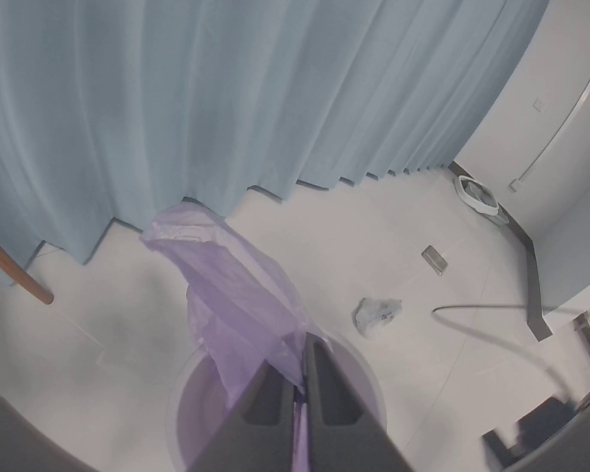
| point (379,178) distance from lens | 42.3 inches |
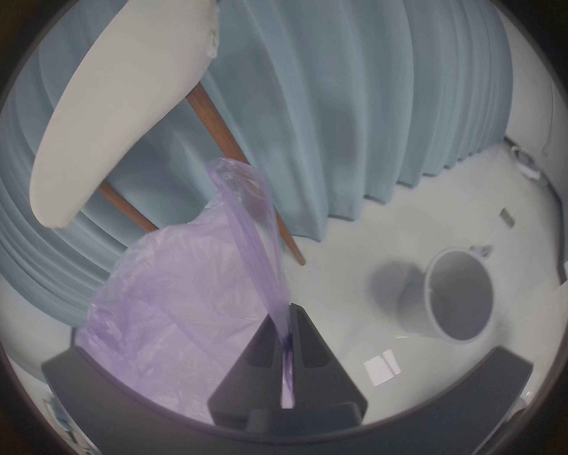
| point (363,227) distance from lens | 24.3 inches |
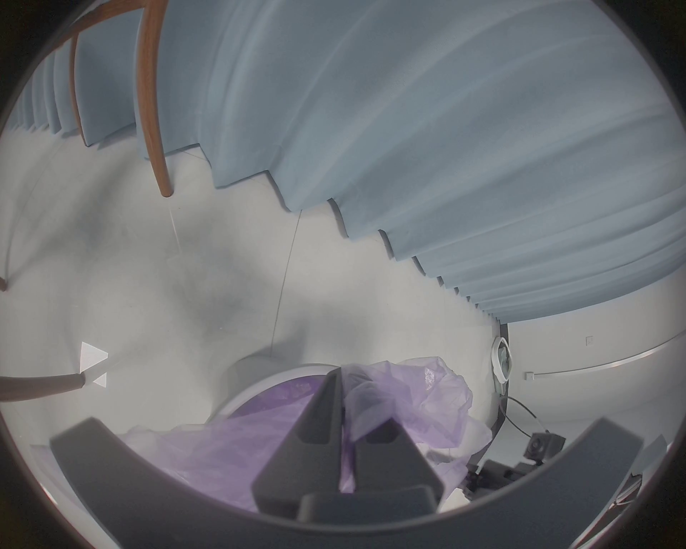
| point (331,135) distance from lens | 9.7 inches |
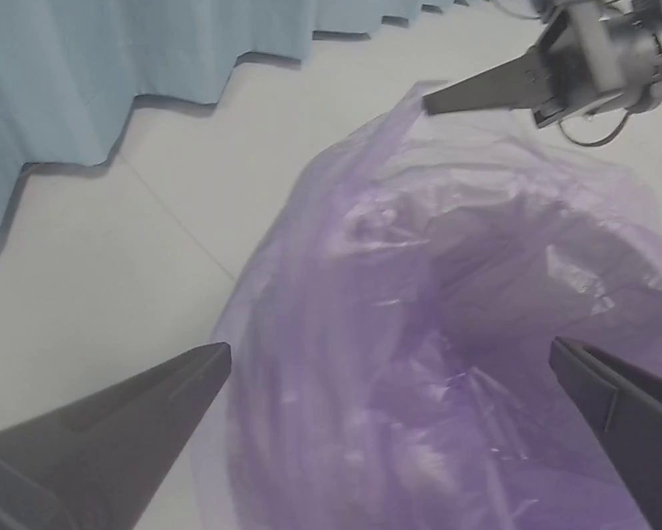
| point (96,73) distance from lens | 13.1 inches |
